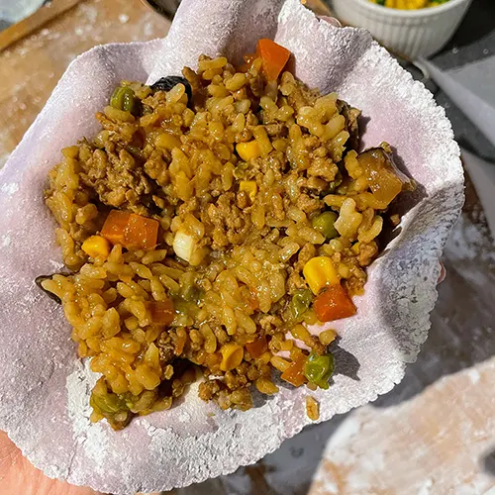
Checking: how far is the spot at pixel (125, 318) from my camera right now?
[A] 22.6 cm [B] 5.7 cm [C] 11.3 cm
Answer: A
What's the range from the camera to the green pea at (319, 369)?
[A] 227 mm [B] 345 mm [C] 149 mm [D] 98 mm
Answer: A
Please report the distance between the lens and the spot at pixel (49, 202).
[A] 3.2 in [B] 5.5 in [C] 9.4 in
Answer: C
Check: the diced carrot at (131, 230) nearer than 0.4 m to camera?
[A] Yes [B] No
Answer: A
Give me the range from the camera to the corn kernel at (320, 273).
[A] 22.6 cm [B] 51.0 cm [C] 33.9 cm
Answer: A
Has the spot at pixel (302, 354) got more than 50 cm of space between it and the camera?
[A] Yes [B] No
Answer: B
